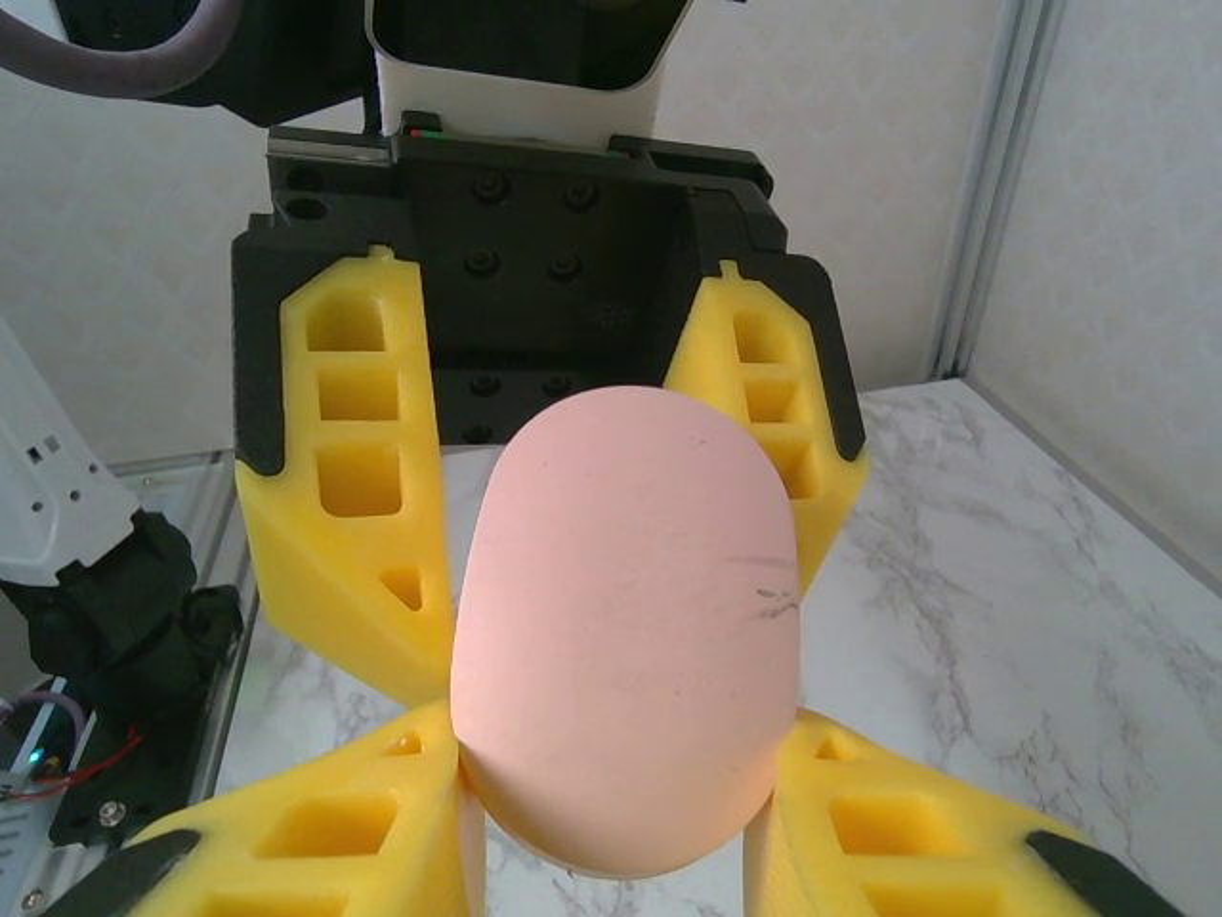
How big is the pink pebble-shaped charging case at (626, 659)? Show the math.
Physical size ≈ 5.7 cm
Opposite edges: (613, 876), (643, 388)
Size in the image = √((643 − 613)² + (876 − 388)²) = 489 px
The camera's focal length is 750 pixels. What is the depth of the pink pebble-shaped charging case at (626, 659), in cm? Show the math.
Distance from the camera = focal length × physical size / size in the image = 750 × 5.7 / 489 = 8.7 cm
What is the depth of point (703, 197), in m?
0.144
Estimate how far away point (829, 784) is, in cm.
7.1
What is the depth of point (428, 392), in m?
0.110
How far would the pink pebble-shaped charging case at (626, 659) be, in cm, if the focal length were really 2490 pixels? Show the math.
Distance from the camera = focal length × physical size / size in the image = 2490 × 5.7 / 489 = 29.0 cm
